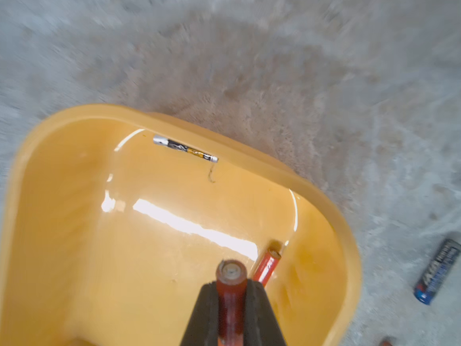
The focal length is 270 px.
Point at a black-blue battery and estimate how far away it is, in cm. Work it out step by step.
Location: (451, 248)
Opposite edges: (419, 300), (455, 241)
Span in the image = sqrt((455 - 419)**2 + (300 - 241)**2) = 69 px
Physical span ~ 4.4 cm
Depth = focal length * physical span / span in the image = 270 * 4.4 / 69 = 17.2 cm
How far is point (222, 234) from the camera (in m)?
0.189
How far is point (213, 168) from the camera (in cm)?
18.0
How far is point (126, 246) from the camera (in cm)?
20.2
